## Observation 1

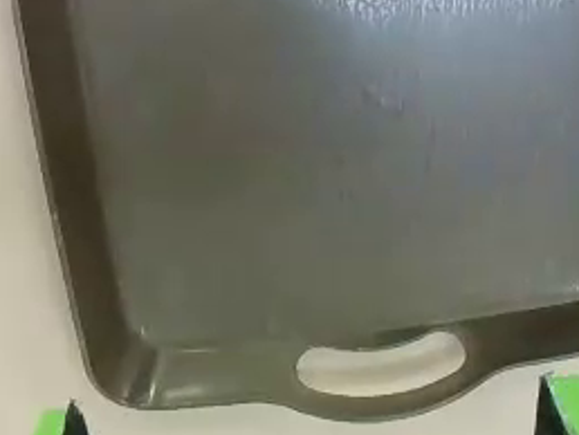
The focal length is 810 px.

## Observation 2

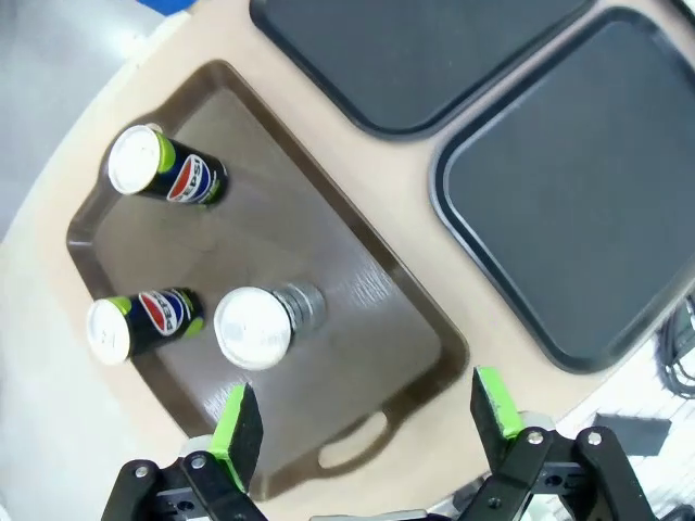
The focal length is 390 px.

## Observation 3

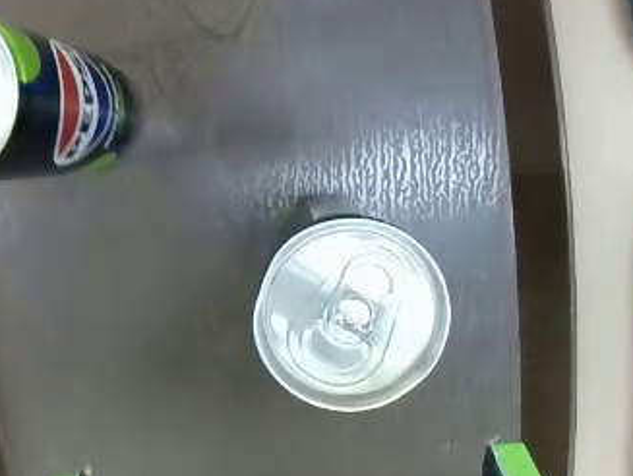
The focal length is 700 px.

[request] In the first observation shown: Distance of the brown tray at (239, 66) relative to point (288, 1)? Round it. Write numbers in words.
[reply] four centimetres
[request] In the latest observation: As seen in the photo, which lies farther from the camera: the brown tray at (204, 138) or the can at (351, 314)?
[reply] the brown tray
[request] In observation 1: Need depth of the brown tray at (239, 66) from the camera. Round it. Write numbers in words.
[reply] thirty-six centimetres
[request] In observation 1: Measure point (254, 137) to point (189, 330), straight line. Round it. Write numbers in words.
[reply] ten centimetres
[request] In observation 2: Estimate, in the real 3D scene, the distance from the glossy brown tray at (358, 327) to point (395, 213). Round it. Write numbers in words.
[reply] eleven centimetres
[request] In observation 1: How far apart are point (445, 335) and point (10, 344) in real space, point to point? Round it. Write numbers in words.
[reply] twenty-three centimetres
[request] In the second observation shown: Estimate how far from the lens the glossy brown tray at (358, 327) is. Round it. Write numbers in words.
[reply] thirty-five centimetres
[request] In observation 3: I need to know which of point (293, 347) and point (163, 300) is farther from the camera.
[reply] point (163, 300)
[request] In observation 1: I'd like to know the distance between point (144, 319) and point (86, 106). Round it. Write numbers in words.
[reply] eleven centimetres
